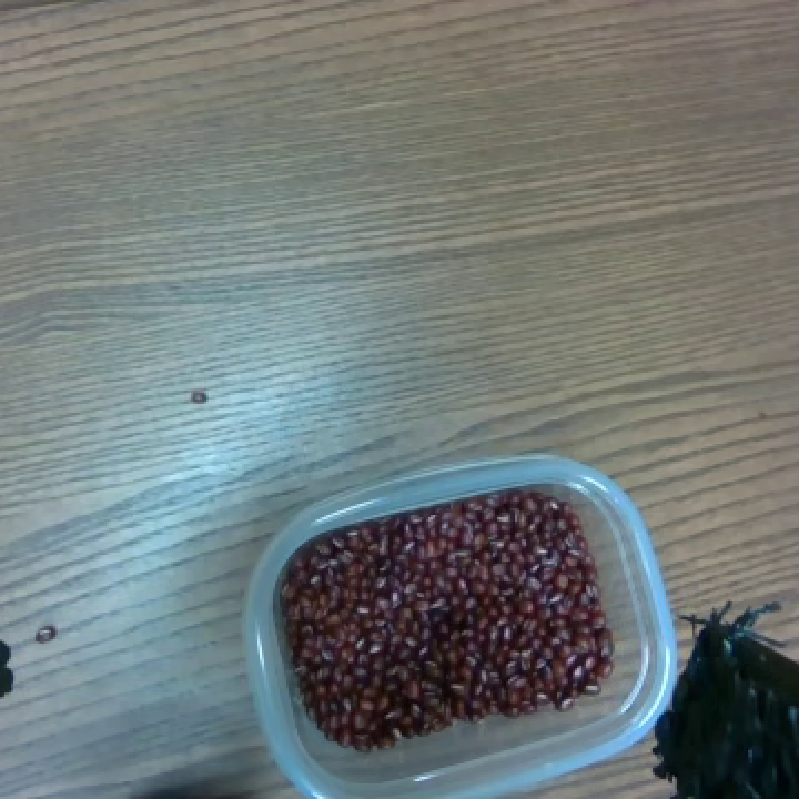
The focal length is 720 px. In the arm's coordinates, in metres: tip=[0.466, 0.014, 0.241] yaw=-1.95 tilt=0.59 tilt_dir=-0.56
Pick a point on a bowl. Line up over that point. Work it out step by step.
Bowl: pixel (487, 757)
Going straight down, the gripper lands at: (287, 559)
Gap right in the image ≈ 0.078 m
Gap up in the image ≈ -0.076 m
Image right, in the arm's axes = (cos(yaw), sin(yaw)) = (cos(-1.95), sin(-1.95)) = (-0.370, -0.929)
Image up, in the arm's axes = (-sin(yaw), cos(yaw)) = (0.929, -0.370)
Move = gap right × image right + gap up × image up = 0.078 × (-0.370, -0.929) + (-0.076) × (0.929, -0.370) = (-0.099, -0.044) m
Target = tip + move = (0.466, 0.014) + (-0.099, -0.044) = (0.367, -0.030) m
Length of the move = √((-0.099)² + (-0.044)²) = 0.108 m
Lined up before moving (within 0.02 m)? 0.108 ≥ 0.02, so no
